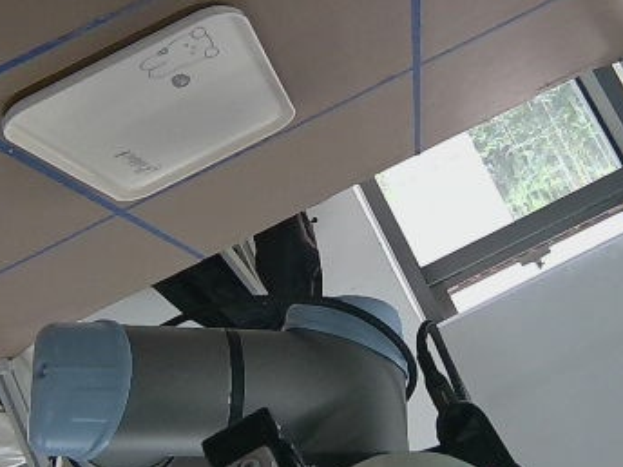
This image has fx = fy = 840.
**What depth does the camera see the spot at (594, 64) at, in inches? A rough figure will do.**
It's roughly 53 inches from the lens.

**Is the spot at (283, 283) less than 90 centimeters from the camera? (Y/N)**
N

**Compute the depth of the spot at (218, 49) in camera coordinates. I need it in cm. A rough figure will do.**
The depth is 75 centimeters.

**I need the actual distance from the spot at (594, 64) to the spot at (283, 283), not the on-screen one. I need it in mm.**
About 1009 millimeters.

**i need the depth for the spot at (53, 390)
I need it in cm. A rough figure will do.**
The camera is 46 centimeters from the spot at (53, 390).

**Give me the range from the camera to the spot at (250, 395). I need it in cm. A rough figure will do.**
49 centimeters from the camera.

